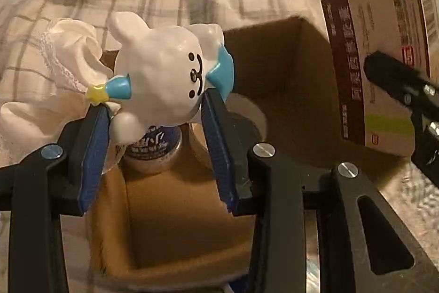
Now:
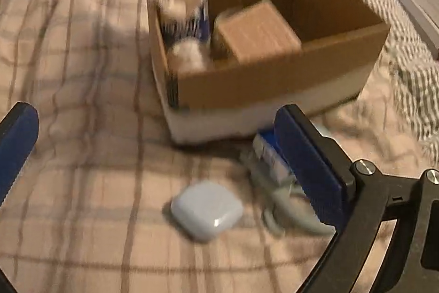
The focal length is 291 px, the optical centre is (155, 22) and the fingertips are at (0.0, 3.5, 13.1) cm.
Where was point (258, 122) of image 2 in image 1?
[229, 277]
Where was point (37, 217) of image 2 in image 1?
out of view
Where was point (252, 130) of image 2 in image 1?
[221, 282]
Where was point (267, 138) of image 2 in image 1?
[236, 288]
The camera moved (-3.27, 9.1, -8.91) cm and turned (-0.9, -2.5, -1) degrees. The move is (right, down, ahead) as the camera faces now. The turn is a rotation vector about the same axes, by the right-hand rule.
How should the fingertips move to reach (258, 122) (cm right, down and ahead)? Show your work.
Match in image 1: (229, 277)
Lens distortion: too large to triangulate
Depth ~ 22.9 cm
Right of the camera ~ 8.8 cm
Down from the camera ~ 8.5 cm
Offset = (right, down, depth) - fingertips = (8.8, 8.5, 22.9) - (0.0, 3.5, 13.1) = (8.8, 5.0, 9.8) cm
Would the fingertips close on that exact spot? no
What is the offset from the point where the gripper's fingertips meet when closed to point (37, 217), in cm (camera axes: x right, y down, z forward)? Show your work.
Match in image 1: out of view, so can't triangulate
Depth ~ 19.3 cm
Right of the camera ~ -10.2 cm
Down from the camera ~ 16.7 cm
Offset = (right, down, depth) - fingertips = (-10.2, 16.7, 19.3) - (0.0, 3.5, 13.1) = (-10.2, 13.2, 6.2) cm
Would the fingertips close on that exact spot? no
